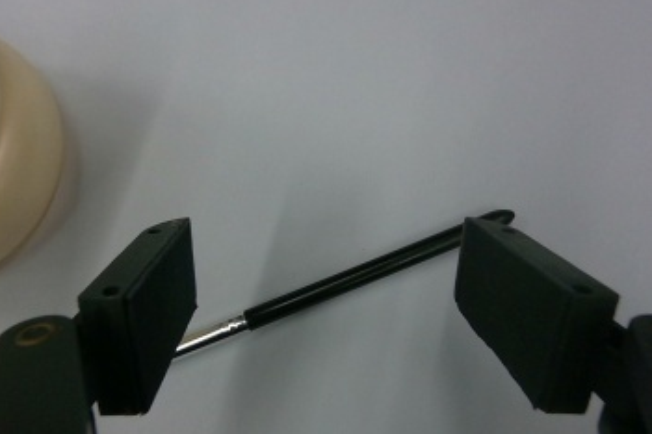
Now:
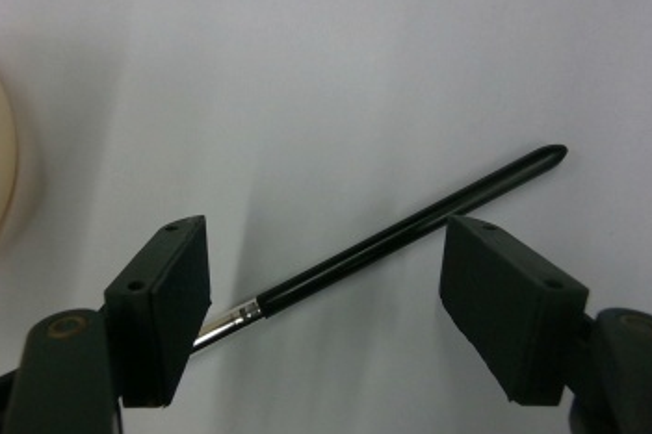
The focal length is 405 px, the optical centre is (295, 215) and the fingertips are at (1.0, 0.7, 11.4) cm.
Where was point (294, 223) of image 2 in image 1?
[285, 250]
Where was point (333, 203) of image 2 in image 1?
[320, 236]
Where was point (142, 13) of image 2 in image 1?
[183, 64]
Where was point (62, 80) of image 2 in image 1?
[107, 114]
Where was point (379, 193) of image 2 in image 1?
[358, 232]
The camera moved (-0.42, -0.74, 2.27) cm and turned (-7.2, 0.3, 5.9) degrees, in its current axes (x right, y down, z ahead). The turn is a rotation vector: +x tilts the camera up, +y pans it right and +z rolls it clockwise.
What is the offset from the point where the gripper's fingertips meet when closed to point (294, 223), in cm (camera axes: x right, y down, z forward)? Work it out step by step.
In image 1: (285, 250)
Lens distortion: small
Corrected for the turn = (285, 250) rotated by (7.2, -0.3, -5.9) degrees = (284, 200)
Disparity in y = 200 - 223 = -23 px
Pixels from centre = 200 - 215 = -15 px
Depth = (focal length * move down - pixels from centre * move ahead) / disparity = (405 * (-0.74) - (-15) * 2.27) / (-23) = (-299.7 - (-34.05)) / (-23) = -265.65 / (-23) = 11.5 cm
Right of the camera = (x - centre x) * depth / focal length = (294 - 295) * 11.5 / 405 = 0.0 cm
Down from the camera = (y - centre y) * depth / focal length = (223 - 215) * 11.5 / 405 = 0.2 cm
Offset = (right, down, depth) - fingertips = (0.0, 0.2, 11.5) - (1.0, 0.7, 11.4) = (-1.0, -0.5, 0.1) cm
Between the fingers? yes
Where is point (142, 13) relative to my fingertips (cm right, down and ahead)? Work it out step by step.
In image 1: (183, 64)
Lens distortion: small, but the point shifts too little to triangulate reliably
Depth by eye ≈ 13.4 cm
Right of the camera = (x - centre x) * depth / focal length = (142 - 295) * 13.4 / 405 = -5.1 cm
Down from the camera = (y - centre y) * depth / focal length = (13 - 215) * 13.4 / 405 = -6.7 cm
Offset = (right, down, depth) - fingertips = (-5.1, -6.7, 13.4) - (1.0, 0.7, 11.4) = (-6.1, -7.4, 2.0) cm
Between the fingers? no
